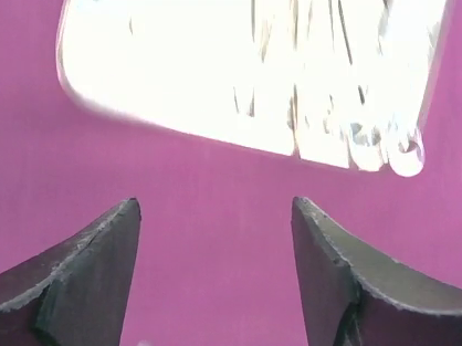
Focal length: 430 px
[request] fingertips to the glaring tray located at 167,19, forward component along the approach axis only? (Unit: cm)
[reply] 15.5 cm.
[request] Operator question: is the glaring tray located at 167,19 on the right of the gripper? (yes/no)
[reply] No.
